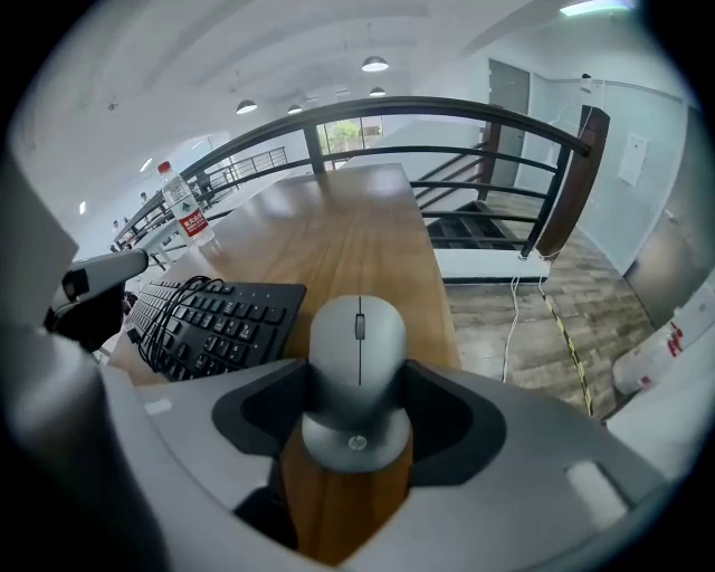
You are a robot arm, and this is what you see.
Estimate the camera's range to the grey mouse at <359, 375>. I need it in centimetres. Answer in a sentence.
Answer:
By my estimate, the grey mouse at <359, 375> is 7.9 cm from the camera.
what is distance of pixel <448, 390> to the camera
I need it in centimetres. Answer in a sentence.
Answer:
Pixel <448, 390> lies at roughly 5.4 cm from the camera.
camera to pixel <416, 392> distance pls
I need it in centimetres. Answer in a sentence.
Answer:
Along the camera's viewing axis, pixel <416, 392> is 7.3 cm out.
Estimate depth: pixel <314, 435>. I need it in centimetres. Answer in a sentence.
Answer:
Pixel <314, 435> lies at roughly 7.2 cm from the camera.
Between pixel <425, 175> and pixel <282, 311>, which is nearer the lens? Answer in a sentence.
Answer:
Of pixel <282, 311> and pixel <425, 175>, the camera is closer to pixel <282, 311>.
